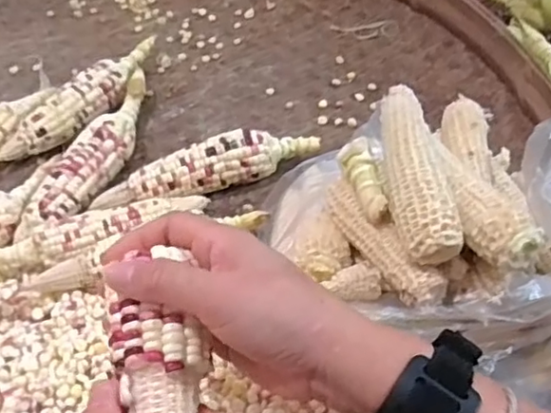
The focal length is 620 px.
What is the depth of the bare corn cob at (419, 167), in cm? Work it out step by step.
Endpoints: (389, 89), (446, 262)
Real span ≈ 12.0 cm
Span in the image = √((446 - 389)² + (262 - 89)²) = 182 px
Distance = focal length × real span / span in the image = 620 × 12.0 / 182 = 40.9 cm
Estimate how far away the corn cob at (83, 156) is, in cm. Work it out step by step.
Endpoints: (146, 90), (14, 241)
Real span ≈ 20.5 cm
Span in the image = √((146 - 14)² + (241 - 90)²) = 201 px
Distance = focal length × real span / span in the image = 620 × 20.5 / 201 = 63.2 cm
